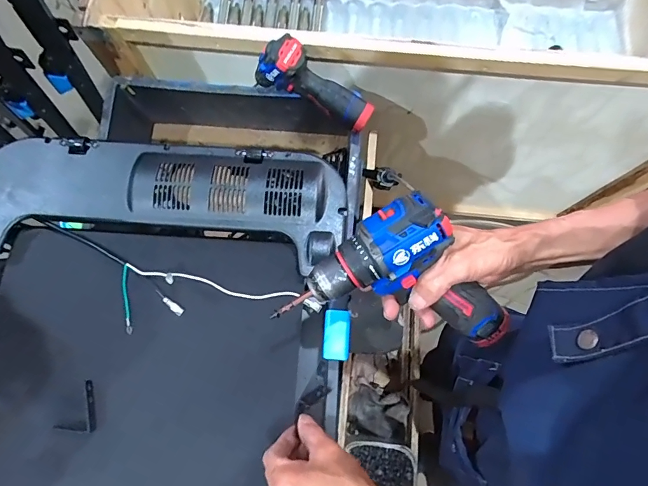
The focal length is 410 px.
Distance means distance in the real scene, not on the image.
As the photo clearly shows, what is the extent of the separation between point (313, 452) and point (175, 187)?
0.347 meters

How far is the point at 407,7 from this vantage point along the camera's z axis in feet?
4.042

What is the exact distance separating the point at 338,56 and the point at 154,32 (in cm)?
31.9

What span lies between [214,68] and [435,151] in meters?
0.552

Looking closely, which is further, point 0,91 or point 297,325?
point 0,91

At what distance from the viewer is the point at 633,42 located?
1151 millimetres

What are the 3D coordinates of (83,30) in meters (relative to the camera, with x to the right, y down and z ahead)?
(-0.414, -0.366, 0.699)

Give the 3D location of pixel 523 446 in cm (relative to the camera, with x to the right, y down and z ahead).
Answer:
(16.8, 17.1, 34.2)

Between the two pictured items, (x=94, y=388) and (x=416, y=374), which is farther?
(x=416, y=374)

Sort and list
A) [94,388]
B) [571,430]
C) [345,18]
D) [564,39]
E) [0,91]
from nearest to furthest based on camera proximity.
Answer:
[571,430]
[94,388]
[0,91]
[345,18]
[564,39]

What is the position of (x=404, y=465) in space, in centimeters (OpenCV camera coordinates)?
(13.8, 38.0, 69.3)

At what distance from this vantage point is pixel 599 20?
4.230ft

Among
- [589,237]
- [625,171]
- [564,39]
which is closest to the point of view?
[589,237]

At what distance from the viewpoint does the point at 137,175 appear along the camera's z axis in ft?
1.737

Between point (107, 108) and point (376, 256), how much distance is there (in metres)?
0.652

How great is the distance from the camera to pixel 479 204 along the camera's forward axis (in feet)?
4.459

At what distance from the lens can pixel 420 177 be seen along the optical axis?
1138 mm

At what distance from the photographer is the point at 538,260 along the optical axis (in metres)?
0.401

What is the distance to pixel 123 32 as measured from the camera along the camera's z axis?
0.699 metres

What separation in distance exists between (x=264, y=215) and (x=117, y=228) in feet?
0.655

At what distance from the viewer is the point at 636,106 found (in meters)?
0.786

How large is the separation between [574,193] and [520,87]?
56.5 centimetres

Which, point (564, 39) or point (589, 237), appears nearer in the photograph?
point (589, 237)
